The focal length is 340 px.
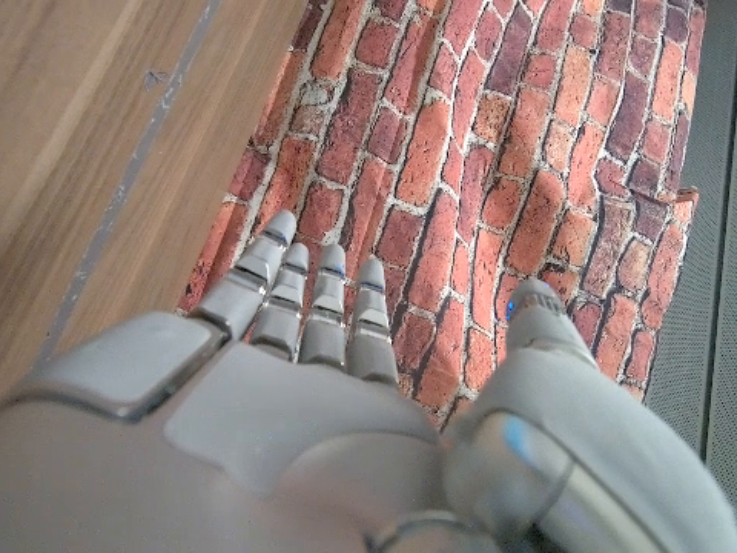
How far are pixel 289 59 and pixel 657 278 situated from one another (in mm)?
784

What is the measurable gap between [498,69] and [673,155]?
404mm

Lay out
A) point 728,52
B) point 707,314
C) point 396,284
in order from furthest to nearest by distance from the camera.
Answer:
point 728,52, point 707,314, point 396,284

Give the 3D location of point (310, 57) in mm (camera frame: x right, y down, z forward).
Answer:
(-102, -353, 605)

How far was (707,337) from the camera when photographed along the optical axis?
4.034 feet

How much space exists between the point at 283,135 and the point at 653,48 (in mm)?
831

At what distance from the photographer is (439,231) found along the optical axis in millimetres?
582

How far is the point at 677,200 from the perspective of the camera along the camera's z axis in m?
0.707

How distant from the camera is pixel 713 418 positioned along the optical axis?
3.698 feet

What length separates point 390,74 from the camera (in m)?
0.605

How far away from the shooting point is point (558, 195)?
25.52 inches

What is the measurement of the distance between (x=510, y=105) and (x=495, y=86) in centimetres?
4.7

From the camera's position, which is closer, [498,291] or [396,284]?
[396,284]

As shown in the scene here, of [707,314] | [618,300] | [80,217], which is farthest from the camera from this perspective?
[707,314]

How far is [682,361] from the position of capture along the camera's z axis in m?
1.265

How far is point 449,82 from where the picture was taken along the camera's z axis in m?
0.626

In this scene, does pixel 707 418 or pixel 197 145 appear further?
pixel 707 418

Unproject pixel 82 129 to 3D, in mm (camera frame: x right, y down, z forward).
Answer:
(-171, -80, 198)

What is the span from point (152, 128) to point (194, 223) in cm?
18.5

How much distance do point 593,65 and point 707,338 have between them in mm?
1047

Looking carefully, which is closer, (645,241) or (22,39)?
(22,39)

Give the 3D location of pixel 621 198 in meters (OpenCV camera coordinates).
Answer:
(0.479, -0.135, 0.677)

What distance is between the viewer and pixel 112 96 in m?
0.214
